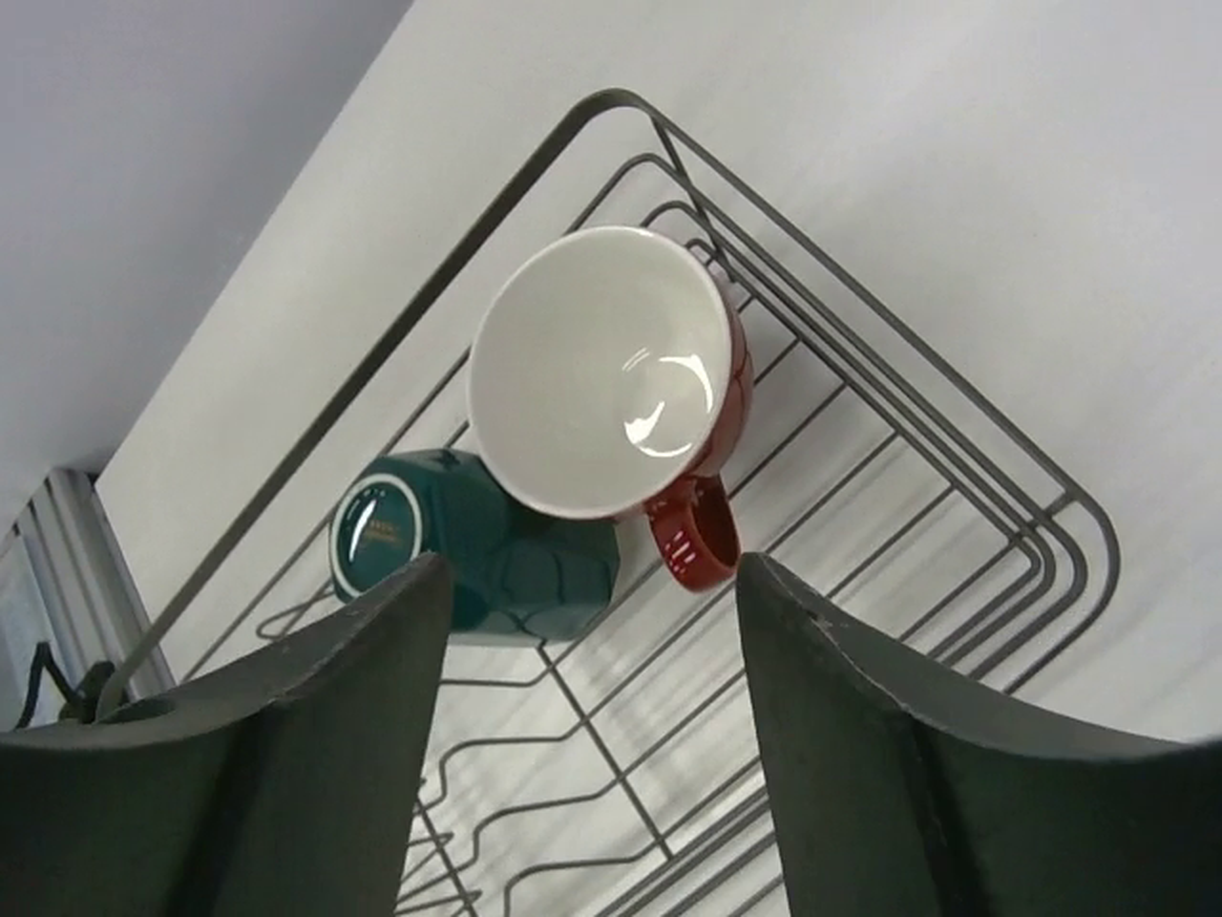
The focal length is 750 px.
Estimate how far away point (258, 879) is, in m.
0.07
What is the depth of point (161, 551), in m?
0.58
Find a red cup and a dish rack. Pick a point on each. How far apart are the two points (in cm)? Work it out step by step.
Red cup: at (608, 386), depth ≈ 33.9 cm
Dish rack: at (592, 784), depth ≈ 36.4 cm
Gap across the image ≈ 19.1 cm
Depth gap = 36.4 − 33.9 = 2.5 cm
Distance = √(gap across the image² + depth gap²) = √(19.1² + 2.5²) = 19.3 cm
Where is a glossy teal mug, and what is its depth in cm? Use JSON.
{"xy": [531, 572], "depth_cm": 30.2}
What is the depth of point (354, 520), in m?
0.28
